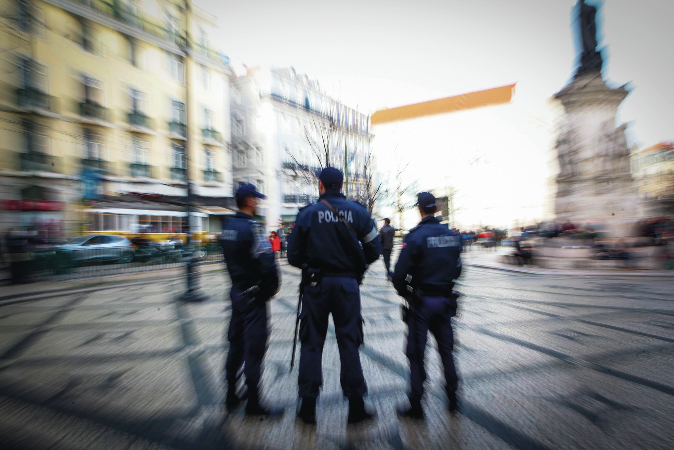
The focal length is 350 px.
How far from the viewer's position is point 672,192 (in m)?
15.5

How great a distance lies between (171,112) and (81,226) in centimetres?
955

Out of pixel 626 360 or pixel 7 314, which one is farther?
pixel 7 314

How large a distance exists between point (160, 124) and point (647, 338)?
2413 cm

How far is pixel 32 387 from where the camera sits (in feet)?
10.2

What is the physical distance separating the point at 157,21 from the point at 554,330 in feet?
54.6

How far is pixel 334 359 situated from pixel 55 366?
9.55 feet

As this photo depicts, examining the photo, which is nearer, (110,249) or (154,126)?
(110,249)

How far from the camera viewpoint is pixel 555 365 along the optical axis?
11.3 feet

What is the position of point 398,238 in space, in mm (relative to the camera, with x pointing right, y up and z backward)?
(7001, -1576, -39406)

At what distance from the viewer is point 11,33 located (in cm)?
981

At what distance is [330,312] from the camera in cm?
280

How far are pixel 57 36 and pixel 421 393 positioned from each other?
16808mm

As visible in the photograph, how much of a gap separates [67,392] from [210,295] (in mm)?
4873

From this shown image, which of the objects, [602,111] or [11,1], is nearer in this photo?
[11,1]

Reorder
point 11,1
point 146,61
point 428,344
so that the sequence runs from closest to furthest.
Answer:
point 428,344 → point 11,1 → point 146,61

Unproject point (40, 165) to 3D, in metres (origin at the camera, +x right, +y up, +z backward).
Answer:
(-11.77, 2.37, -13.75)

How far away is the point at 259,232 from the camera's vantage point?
2.61 metres

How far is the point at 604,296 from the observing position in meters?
7.17

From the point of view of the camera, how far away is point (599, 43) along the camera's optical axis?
13070 mm

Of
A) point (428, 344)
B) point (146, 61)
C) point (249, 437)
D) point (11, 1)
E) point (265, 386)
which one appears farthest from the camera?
point (146, 61)

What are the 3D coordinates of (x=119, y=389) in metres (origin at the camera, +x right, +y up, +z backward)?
(-1.91, -1.44, -3.05)

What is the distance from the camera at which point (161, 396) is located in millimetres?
2877
